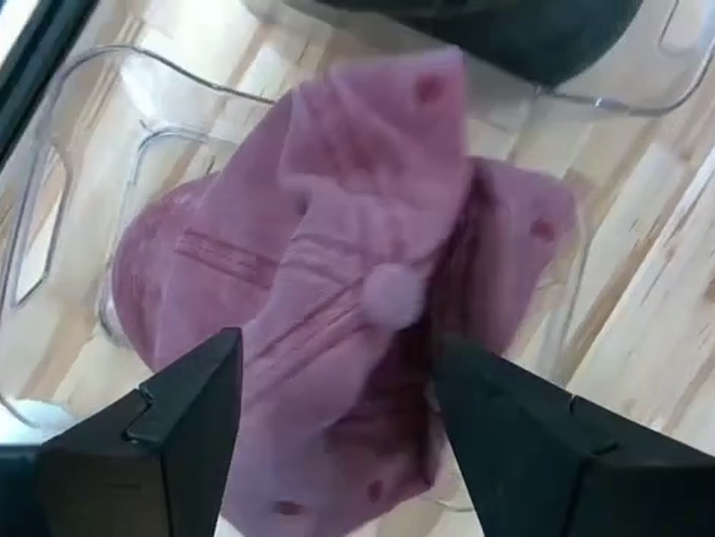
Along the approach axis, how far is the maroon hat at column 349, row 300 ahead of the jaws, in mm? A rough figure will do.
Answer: 32
